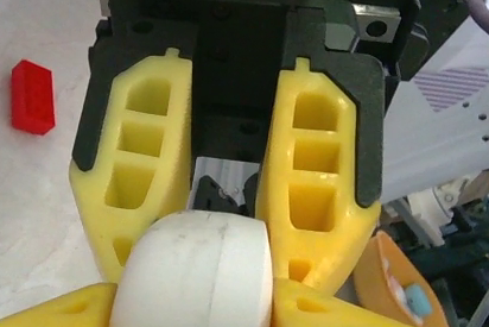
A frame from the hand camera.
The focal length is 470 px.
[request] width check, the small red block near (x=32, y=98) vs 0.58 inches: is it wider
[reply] yes
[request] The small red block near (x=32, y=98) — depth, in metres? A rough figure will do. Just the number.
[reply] 0.41
